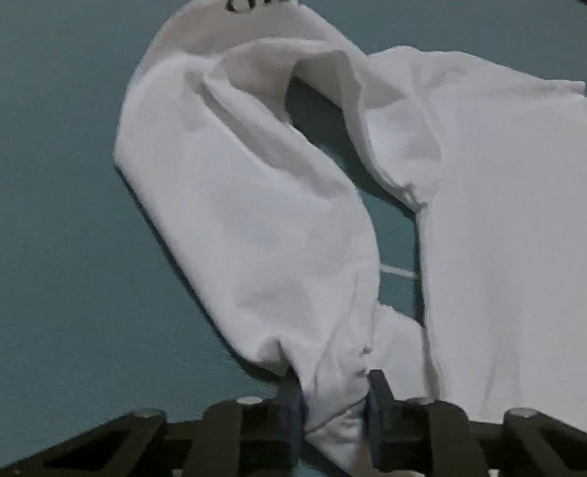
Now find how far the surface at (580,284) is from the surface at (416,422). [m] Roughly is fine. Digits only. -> 0.16
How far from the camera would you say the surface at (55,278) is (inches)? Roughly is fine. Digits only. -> 7
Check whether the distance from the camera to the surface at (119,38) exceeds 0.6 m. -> No
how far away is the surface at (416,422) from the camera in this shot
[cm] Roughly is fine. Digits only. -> 9
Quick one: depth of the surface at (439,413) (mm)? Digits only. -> 91
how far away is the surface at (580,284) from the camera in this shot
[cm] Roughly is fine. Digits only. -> 20
